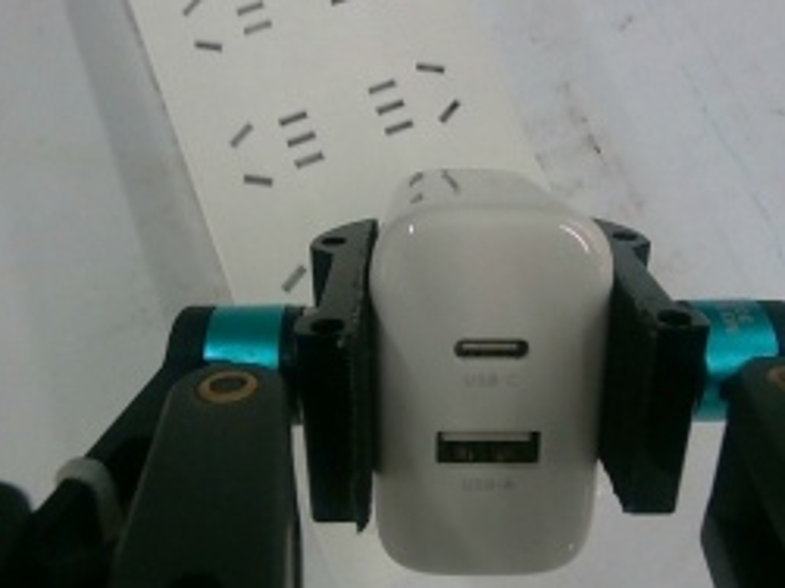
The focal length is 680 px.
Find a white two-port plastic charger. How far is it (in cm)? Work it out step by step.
Position in the image: (476, 364)
Edge pixels: (379, 372), (602, 372)
Size in the image = 602 − 379 = 223 px
Physical size ≈ 3.1 cm
Distance from the camera = focal length × physical size ÷ size in the image = 680 × 3.1 ÷ 223 = 9.5 cm
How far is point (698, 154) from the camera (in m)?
0.207
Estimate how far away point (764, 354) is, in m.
0.087
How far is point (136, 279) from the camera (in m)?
0.198
